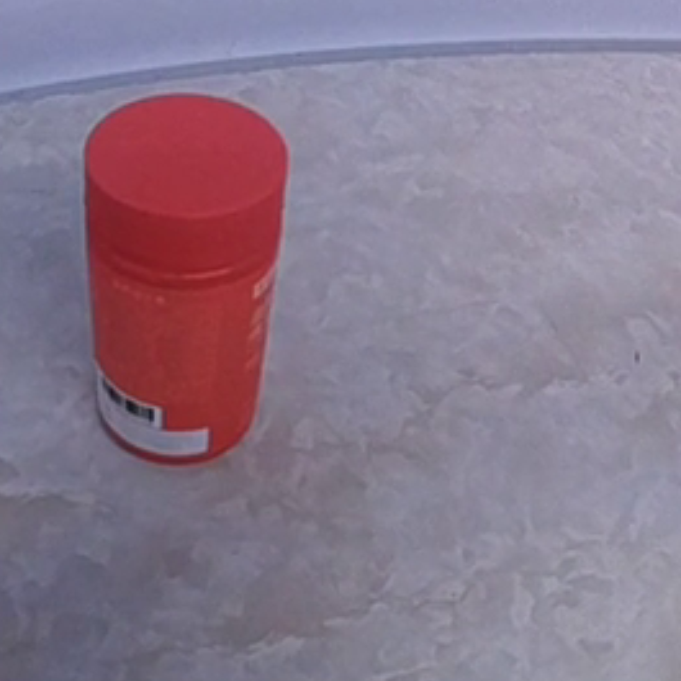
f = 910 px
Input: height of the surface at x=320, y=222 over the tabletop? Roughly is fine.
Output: 0 mm
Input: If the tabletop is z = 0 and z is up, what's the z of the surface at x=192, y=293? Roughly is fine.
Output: 81 mm
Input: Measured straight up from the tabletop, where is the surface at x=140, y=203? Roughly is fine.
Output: 105 mm
